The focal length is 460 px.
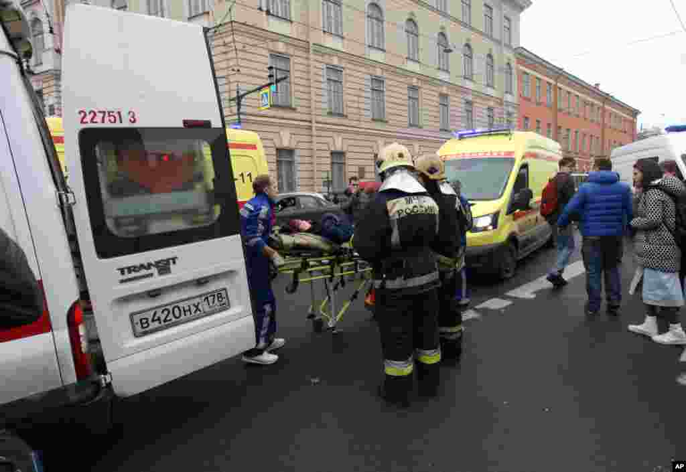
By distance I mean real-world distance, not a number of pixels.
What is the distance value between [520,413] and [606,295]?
2.90m

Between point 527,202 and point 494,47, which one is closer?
point 527,202

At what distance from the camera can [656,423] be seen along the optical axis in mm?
3066

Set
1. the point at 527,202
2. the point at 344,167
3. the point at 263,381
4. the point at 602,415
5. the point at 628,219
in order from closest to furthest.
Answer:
the point at 602,415 < the point at 263,381 < the point at 628,219 < the point at 527,202 < the point at 344,167

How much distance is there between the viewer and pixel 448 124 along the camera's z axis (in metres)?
30.1

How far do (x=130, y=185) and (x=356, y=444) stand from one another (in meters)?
2.14

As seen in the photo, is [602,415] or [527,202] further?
[527,202]

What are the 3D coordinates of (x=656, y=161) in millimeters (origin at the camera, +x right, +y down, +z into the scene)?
(3148, -748, 4652)

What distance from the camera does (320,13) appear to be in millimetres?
21375

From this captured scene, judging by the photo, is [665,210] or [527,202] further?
[527,202]

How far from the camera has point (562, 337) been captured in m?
4.79

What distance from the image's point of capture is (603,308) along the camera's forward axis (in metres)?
5.73

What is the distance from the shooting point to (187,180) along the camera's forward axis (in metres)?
3.07

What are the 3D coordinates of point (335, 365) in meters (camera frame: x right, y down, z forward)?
(-0.07, 1.20, 4.26)

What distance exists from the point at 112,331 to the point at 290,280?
5672 millimetres

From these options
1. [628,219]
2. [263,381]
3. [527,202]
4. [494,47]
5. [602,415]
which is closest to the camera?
[602,415]

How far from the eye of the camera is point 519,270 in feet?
26.9

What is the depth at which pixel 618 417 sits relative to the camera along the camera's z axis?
10.4ft

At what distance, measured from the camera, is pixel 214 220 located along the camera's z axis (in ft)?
10.3

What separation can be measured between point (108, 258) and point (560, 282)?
246 inches

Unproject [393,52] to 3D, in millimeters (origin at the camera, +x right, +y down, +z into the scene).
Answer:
(2782, -10095, 25453)

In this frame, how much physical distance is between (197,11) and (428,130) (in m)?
14.8

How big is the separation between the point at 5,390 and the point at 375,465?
1.93 meters
